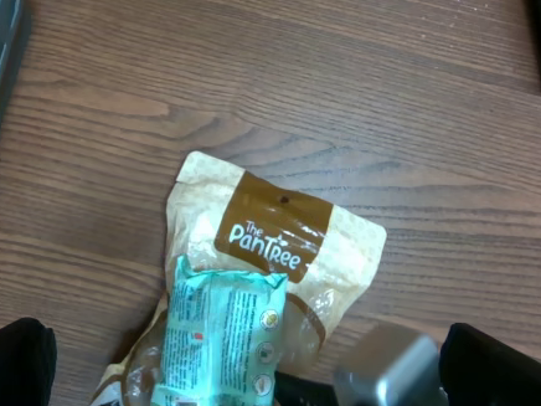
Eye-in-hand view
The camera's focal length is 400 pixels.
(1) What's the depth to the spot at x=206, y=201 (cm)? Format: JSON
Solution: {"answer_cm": 27.7}
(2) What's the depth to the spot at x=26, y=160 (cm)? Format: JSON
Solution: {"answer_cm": 28.7}
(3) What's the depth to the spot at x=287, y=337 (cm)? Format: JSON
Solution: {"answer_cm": 27.0}
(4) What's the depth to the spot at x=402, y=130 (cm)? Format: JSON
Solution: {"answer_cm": 32.9}
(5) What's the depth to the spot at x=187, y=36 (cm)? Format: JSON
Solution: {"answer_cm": 31.0}
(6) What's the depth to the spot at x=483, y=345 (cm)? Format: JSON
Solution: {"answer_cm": 8.4}
